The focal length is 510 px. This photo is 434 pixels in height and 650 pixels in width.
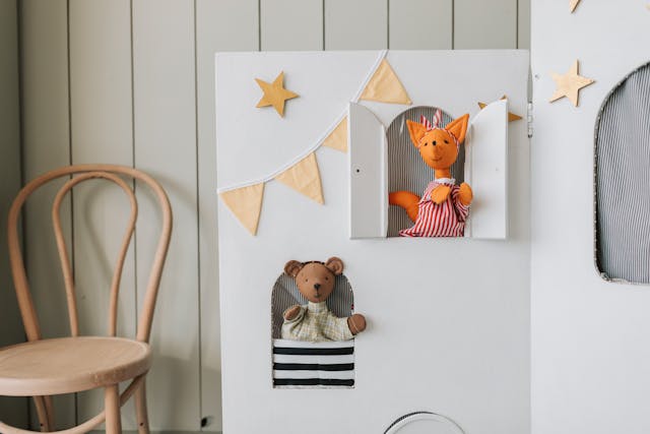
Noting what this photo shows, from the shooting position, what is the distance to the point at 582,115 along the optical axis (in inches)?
39.8

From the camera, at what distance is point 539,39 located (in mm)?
1063

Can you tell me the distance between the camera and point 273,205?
3.65 feet

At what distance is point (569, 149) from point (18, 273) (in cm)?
136

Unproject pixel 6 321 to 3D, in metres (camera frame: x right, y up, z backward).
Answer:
(-0.90, -0.30, -1.45)

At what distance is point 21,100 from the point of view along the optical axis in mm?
1491

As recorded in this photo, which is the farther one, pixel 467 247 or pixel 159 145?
pixel 159 145

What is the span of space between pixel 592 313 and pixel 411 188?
44 centimetres

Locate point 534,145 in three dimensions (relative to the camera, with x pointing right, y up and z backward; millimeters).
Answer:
(446, 151, -1090)

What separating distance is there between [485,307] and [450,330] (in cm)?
9

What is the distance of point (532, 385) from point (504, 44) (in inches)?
35.9

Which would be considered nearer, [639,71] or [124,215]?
[639,71]

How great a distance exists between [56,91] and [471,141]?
3.88 ft

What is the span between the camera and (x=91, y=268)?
1.50 m

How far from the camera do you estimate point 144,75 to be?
1.47m

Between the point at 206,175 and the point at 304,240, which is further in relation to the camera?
the point at 206,175

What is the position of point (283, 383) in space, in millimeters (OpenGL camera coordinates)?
(-90, -366, -1126)

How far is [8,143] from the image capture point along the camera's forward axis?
1.45 m

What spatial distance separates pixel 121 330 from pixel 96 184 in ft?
1.43

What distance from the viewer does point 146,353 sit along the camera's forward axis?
3.88 ft

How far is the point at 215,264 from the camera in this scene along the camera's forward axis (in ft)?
4.88
